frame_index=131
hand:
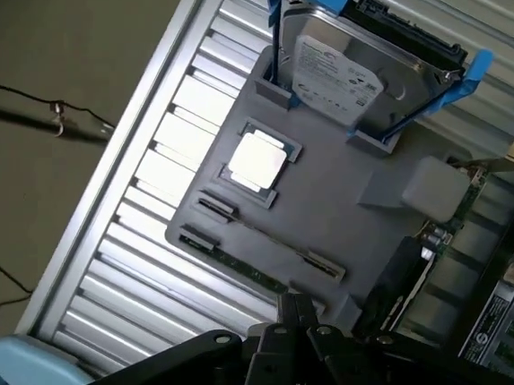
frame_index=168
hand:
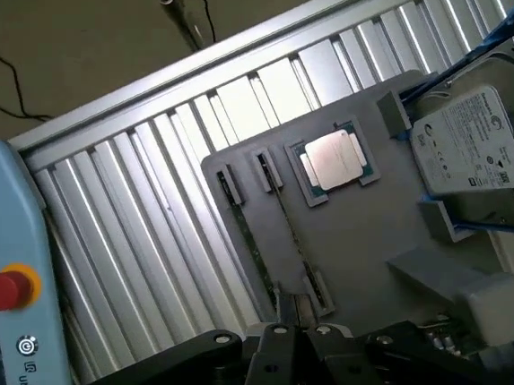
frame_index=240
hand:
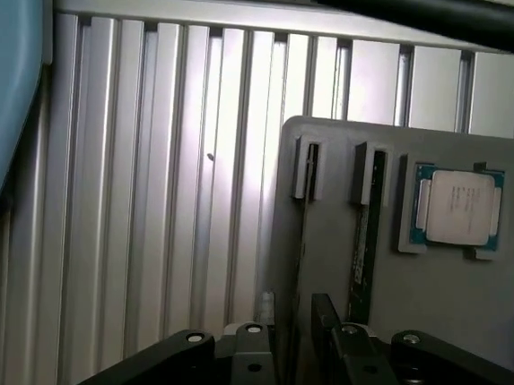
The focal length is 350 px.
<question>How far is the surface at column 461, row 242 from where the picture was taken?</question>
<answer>Estimated at 200 mm.</answer>
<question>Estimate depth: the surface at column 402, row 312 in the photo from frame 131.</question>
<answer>That's 246 mm.</answer>
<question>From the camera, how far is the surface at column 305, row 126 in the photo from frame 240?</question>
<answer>About 214 mm from the camera.</answer>
